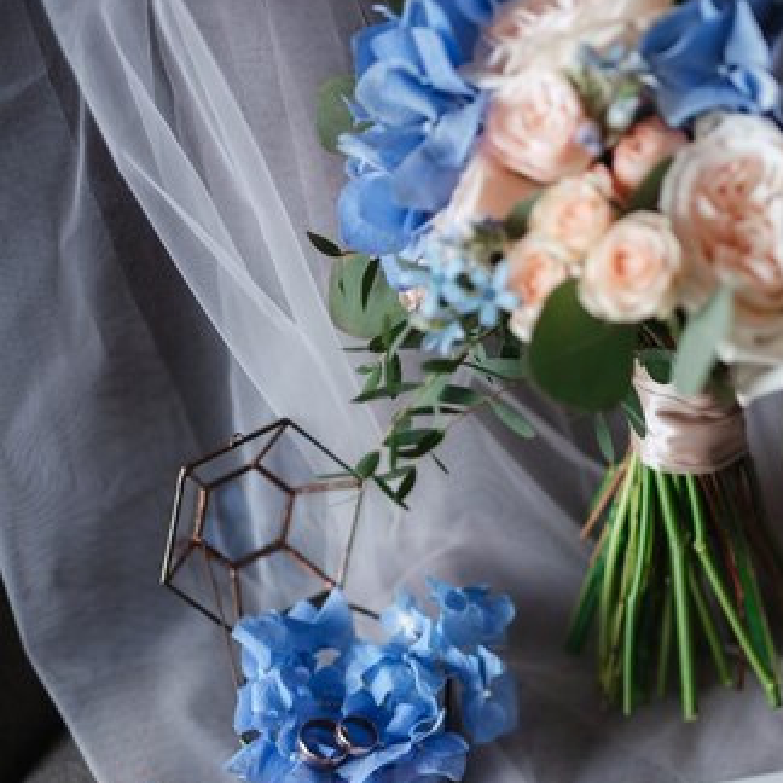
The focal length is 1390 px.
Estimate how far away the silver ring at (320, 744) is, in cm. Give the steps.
Endpoints: (297, 745), (349, 745)
Physical size ≈ 3.5 cm
Size in the image = 349 − 297 = 52 px
Depth = focal length × physical size / size in the image = 1390 × 3.5 / 52 = 93.6 cm
